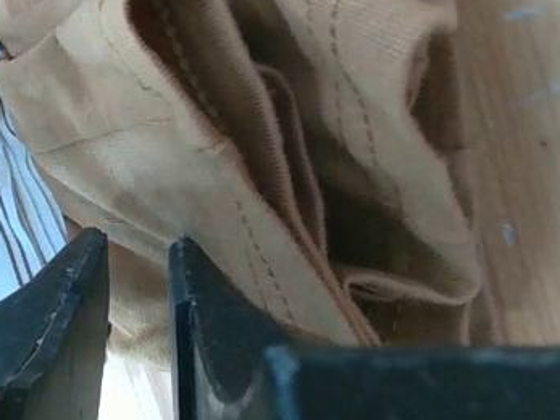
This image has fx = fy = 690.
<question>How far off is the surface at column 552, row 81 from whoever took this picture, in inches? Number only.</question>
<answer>3.5</answer>
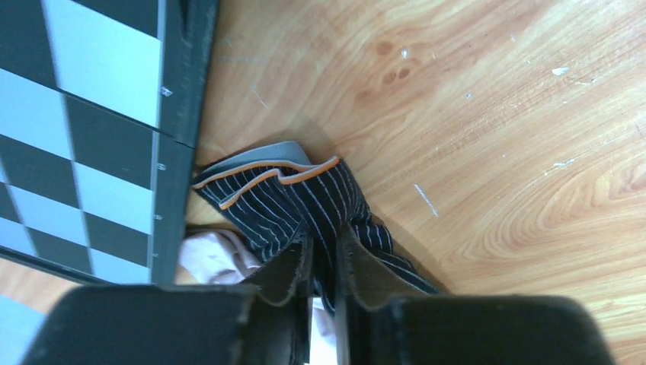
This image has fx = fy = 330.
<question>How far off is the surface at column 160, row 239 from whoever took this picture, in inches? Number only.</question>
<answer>6.8</answer>
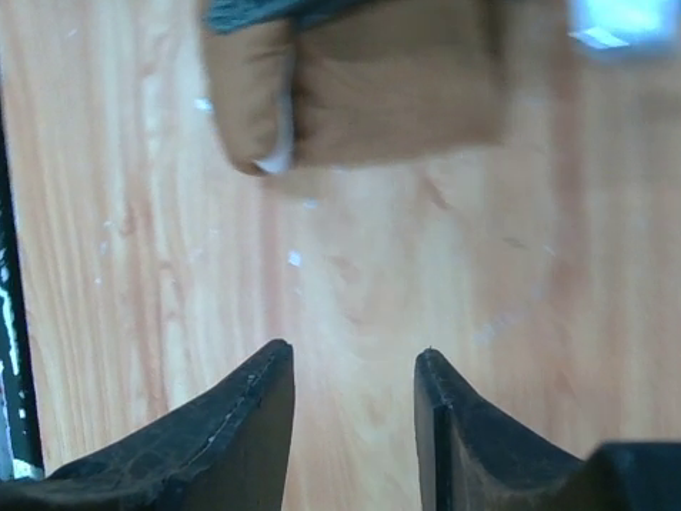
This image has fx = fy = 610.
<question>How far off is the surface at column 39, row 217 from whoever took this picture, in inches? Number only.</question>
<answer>12.2</answer>
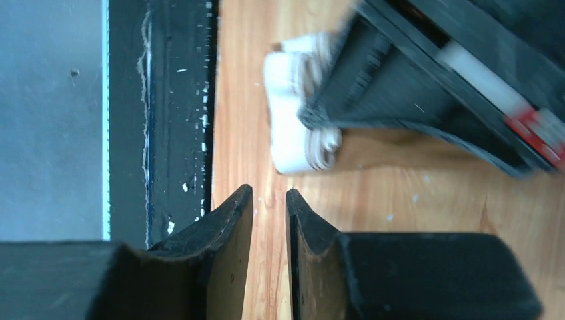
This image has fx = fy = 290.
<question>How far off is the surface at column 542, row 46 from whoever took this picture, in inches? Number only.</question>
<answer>3.4</answer>
